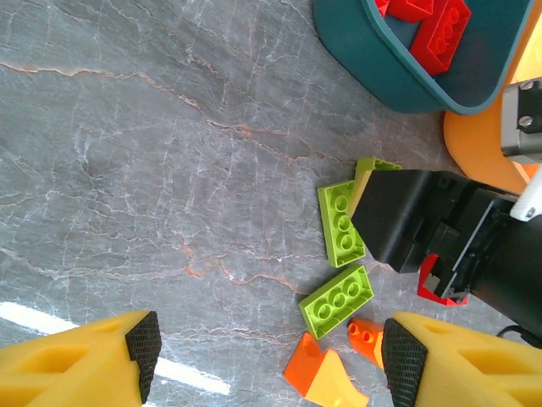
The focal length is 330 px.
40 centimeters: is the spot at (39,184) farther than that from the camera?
No.
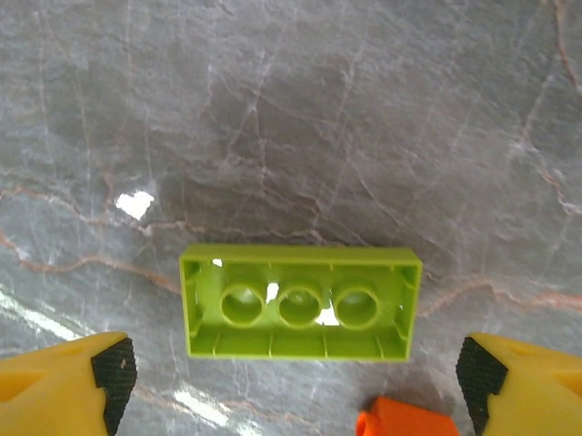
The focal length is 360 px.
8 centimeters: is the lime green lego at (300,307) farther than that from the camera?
Yes.
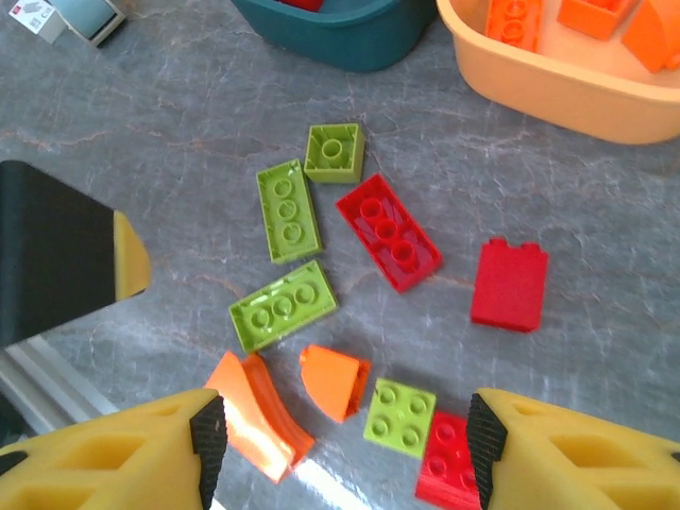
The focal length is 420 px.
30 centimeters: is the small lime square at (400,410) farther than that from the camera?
No.
